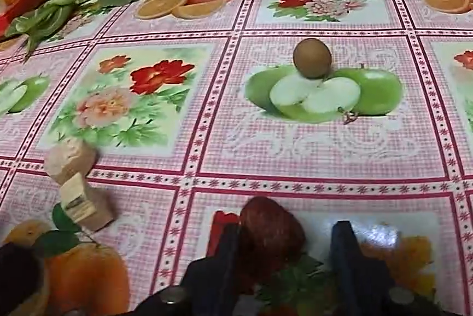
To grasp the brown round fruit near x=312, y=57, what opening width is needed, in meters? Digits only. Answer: 0.020
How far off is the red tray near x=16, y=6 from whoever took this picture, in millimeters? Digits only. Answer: 244
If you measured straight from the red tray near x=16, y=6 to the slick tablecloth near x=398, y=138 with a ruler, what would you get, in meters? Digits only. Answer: 0.373
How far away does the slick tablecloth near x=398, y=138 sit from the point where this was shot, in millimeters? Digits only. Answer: 146
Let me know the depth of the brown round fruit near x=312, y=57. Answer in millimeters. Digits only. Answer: 165
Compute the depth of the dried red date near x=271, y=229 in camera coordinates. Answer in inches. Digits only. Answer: 4.6
